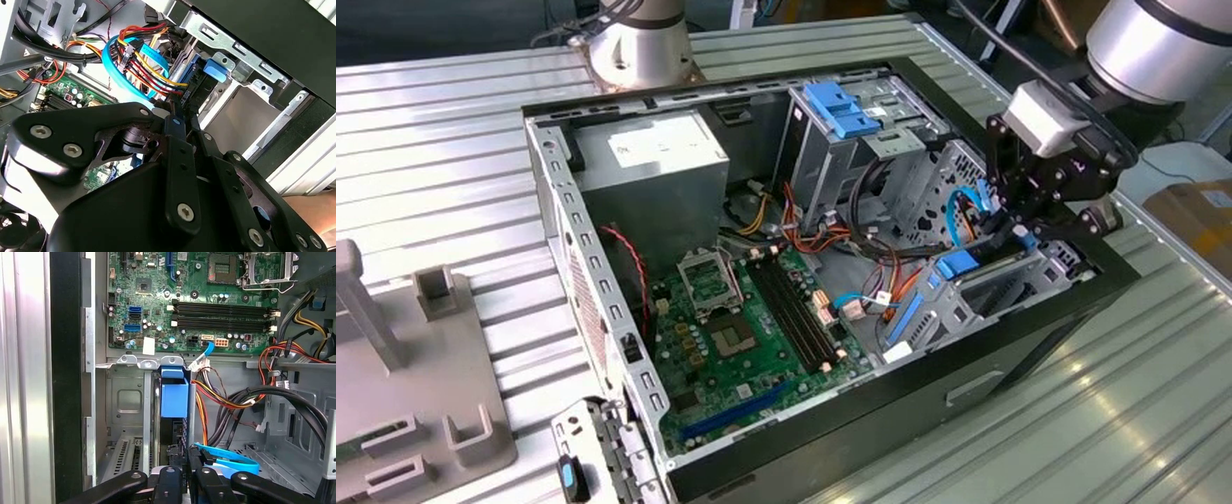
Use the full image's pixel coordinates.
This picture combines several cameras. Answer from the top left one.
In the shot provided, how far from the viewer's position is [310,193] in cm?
39.7

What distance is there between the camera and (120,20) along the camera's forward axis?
0.278 meters

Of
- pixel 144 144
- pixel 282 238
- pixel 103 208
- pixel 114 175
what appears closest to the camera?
pixel 103 208

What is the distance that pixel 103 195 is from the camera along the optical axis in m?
0.065

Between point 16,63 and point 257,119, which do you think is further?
point 16,63

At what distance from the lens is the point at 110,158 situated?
0.331ft

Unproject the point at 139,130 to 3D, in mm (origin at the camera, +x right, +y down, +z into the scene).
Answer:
(-14, 2, 106)

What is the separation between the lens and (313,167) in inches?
14.72

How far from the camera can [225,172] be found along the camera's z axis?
9.3 cm

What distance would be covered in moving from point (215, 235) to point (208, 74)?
11.6cm

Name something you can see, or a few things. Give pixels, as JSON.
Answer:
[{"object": "blue flat cable", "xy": [116, 70]}]

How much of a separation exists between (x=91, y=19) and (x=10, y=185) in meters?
0.272

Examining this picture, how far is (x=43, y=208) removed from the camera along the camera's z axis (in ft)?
0.211

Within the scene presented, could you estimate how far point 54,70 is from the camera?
0.298m

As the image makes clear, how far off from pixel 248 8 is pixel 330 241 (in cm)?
46.7

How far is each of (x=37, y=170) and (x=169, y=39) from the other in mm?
217

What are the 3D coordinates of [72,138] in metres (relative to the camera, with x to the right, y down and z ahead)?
(-0.033, 0.005, 0.073)

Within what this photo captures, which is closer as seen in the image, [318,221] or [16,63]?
[16,63]
